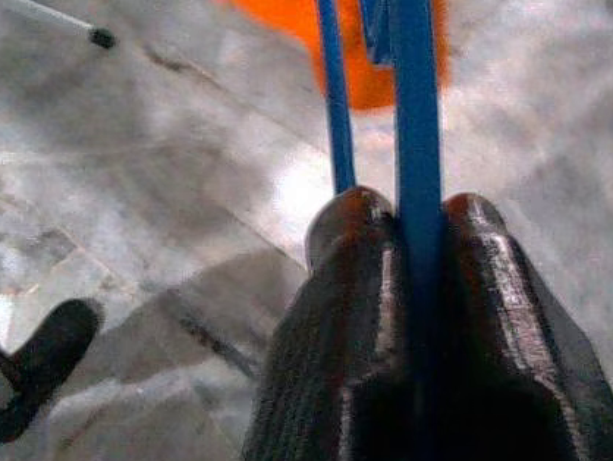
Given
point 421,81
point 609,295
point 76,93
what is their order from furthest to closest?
point 76,93, point 609,295, point 421,81

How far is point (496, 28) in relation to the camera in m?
0.86

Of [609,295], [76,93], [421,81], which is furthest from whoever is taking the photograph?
[76,93]

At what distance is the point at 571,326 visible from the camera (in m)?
0.07

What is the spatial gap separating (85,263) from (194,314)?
0.16 meters

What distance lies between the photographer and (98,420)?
2.459ft

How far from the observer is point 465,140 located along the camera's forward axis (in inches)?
31.97

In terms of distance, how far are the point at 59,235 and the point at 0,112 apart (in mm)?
222

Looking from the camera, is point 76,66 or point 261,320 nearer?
point 261,320

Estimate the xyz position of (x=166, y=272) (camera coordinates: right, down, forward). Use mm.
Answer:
(-180, 55, 793)

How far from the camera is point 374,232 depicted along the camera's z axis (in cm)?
7.5

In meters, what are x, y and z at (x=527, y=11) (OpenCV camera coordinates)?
(0.333, -0.331, 0.862)

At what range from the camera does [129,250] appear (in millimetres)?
808

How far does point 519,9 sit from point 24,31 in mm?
752

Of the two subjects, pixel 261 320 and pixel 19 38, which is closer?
pixel 261 320

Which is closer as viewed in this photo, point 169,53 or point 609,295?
point 609,295

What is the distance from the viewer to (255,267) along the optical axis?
78.2 centimetres

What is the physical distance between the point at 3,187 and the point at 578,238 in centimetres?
78.3

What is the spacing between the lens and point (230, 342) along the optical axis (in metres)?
0.76

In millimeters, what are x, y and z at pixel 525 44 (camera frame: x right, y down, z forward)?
(324, -274, 847)

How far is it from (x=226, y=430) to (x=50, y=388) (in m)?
0.22

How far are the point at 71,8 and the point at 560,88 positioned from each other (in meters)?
0.75

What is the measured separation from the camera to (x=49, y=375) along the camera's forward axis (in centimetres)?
74.3
